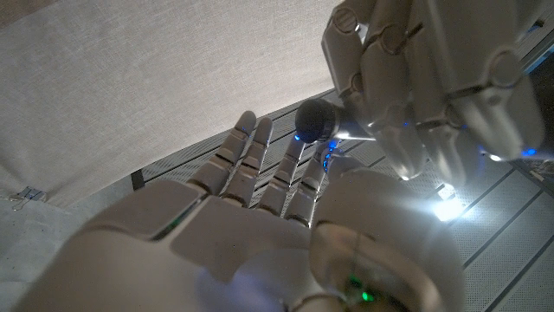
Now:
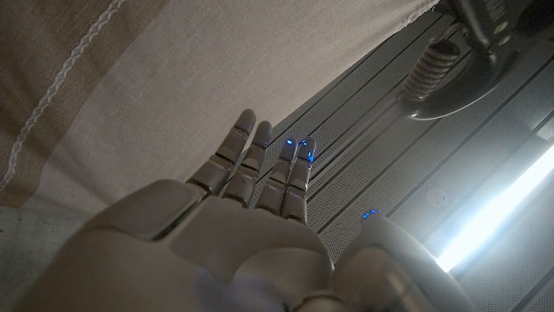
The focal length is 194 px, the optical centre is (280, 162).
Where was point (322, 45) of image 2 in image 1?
[292, 68]
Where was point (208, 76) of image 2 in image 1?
[169, 58]
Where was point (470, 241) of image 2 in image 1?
hidden
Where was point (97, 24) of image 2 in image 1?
out of view
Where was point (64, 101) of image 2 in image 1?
out of view
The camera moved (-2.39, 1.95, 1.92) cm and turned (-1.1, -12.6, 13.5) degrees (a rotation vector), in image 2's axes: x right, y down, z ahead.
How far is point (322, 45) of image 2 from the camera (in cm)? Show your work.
Match in image 1: (292, 68)
Lens distortion: small, but non-square pixels can throw off triangulation
Estimated depth: about 66.4 cm
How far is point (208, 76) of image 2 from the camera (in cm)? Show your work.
Match in image 1: (169, 58)
Lens distortion: small, but non-square pixels can throw off triangulation
Estimated depth: about 53.8 cm
